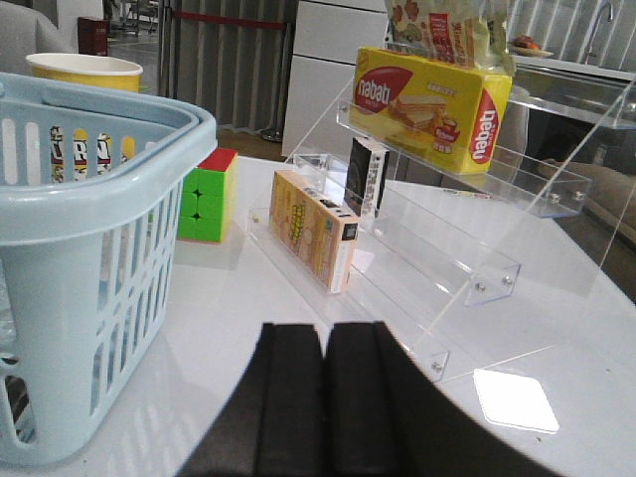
Within the frame, could more equal-width items be lined up side by side to the right of the coloured cube at x=209, y=196 than to its left?
Yes.
Say someone nudges the orange box at x=435, y=109 straight toward the middle of the picture. Would it slide left or right?
Left.
